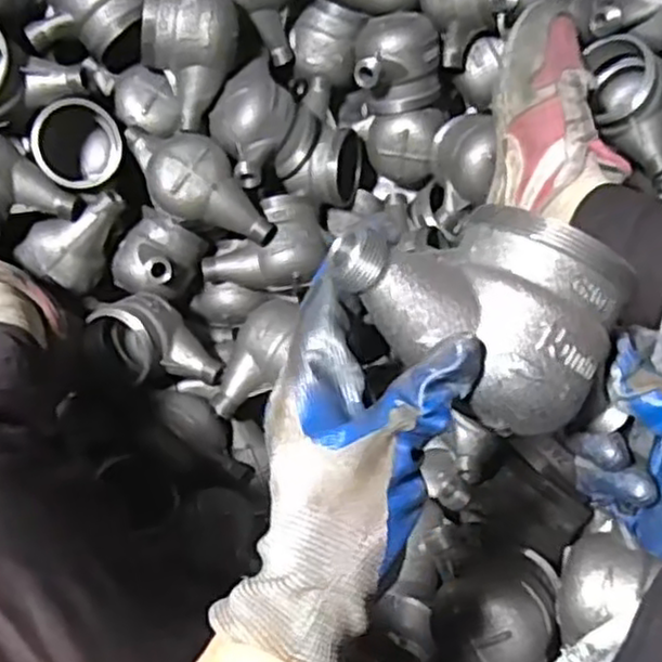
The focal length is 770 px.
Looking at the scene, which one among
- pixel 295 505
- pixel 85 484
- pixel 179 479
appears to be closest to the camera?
pixel 295 505

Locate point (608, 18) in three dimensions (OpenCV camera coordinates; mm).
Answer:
(243, -272, 706)

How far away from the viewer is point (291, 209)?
0.78m

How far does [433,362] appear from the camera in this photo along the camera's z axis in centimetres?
29.3

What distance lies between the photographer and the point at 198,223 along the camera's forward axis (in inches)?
29.74

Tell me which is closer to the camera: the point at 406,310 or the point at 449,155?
the point at 406,310

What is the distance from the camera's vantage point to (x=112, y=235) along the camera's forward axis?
2.506 feet

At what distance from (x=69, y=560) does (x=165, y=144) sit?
19.35 inches

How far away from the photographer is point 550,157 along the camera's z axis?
67.6cm

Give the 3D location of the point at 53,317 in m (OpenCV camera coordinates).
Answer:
(-0.237, -0.011, 0.654)

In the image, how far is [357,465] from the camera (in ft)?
0.93

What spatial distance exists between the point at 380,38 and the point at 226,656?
63.2cm

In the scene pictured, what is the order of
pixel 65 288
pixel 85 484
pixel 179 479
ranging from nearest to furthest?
pixel 85 484 → pixel 179 479 → pixel 65 288

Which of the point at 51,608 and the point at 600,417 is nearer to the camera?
the point at 51,608

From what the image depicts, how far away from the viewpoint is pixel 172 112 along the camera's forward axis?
29.53 inches

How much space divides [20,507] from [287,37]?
0.62m

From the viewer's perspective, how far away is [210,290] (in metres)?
0.81

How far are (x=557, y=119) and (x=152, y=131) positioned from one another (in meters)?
0.37

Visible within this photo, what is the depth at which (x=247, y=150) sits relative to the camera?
2.410 ft

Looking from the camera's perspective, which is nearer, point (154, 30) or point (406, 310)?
point (406, 310)

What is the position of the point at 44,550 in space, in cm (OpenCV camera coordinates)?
(-11.8, 9.1, 30.8)

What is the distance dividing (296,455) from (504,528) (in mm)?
344

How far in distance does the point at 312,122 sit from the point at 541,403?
530mm
